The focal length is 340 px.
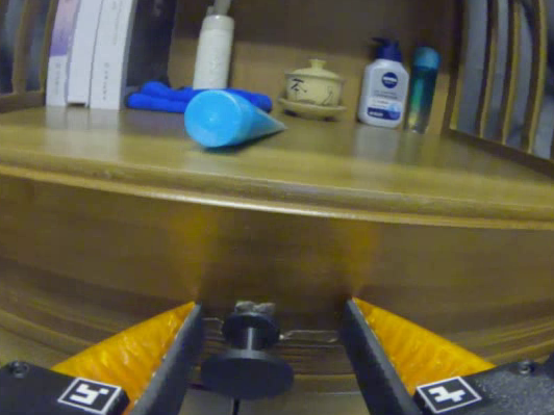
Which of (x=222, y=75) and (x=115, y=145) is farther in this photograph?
(x=222, y=75)

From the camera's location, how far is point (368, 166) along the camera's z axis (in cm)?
16.8

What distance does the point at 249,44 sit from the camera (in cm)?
40.4

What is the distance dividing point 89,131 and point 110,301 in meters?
0.114

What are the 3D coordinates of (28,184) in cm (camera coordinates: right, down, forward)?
(-10.8, -0.8, 11.6)

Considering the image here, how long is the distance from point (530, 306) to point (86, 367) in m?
0.227

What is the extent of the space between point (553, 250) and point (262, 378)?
163 mm

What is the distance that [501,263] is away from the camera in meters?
0.136

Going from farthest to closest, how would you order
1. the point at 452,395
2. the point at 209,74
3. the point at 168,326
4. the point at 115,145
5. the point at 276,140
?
1. the point at 209,74
2. the point at 276,140
3. the point at 115,145
4. the point at 168,326
5. the point at 452,395

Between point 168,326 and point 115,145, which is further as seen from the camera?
point 115,145

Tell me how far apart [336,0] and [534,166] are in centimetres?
35.9

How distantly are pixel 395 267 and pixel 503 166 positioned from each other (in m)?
0.188

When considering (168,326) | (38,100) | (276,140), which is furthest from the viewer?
(38,100)

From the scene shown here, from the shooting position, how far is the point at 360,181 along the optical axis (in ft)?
0.453

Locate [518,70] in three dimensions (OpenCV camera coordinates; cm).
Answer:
(27.4, -16.8, 27.2)

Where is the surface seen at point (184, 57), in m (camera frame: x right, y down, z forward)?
(-0.129, -0.235, 0.408)

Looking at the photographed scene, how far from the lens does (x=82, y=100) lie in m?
0.290

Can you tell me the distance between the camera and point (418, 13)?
1.248 feet

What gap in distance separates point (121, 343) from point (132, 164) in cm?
7.9

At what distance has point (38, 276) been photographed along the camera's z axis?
0.139 m

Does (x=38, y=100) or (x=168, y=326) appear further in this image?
(x=38, y=100)

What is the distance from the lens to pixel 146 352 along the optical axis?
0.333 feet

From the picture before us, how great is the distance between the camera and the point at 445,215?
5.07 inches
